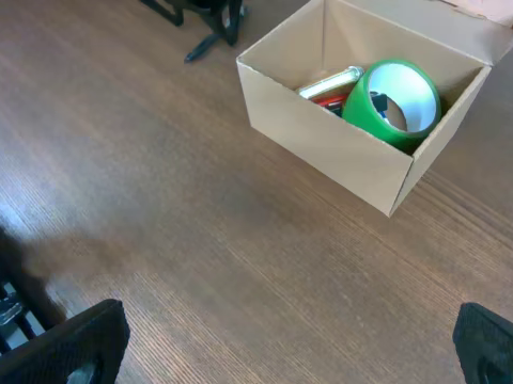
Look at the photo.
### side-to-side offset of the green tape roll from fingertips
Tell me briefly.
Probably 108 mm to the right.

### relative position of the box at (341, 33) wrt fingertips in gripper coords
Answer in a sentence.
It's 54 mm to the right, 71 mm up and 363 mm forward.

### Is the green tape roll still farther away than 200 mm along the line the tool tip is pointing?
Yes

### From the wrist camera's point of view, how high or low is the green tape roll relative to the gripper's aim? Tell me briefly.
27 mm up.

